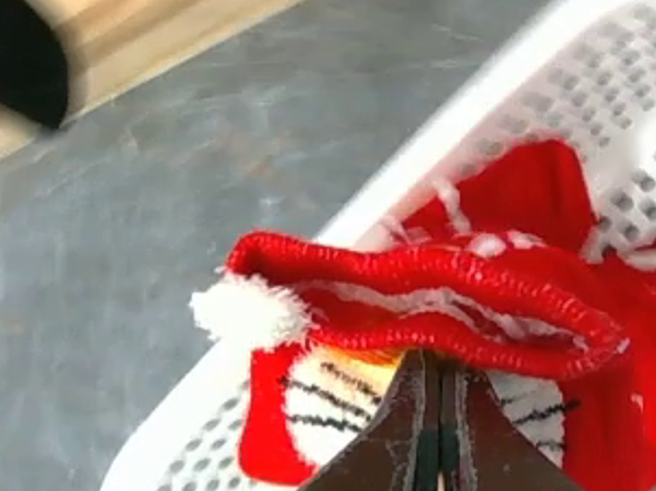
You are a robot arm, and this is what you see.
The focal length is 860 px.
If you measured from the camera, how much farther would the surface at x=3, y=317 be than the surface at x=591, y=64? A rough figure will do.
Roughly 221 millimeters
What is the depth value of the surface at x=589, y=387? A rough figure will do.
Roughly 141 millimeters
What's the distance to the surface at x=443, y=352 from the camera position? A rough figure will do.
Roughly 133 millimeters
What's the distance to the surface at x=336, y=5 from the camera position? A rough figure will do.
Roughly 423 millimeters
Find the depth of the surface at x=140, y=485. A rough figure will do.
Roughly 339 millimeters
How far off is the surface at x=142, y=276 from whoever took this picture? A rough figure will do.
Roughly 460 millimeters
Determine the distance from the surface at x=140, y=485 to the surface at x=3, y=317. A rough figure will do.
Roughly 207 millimeters
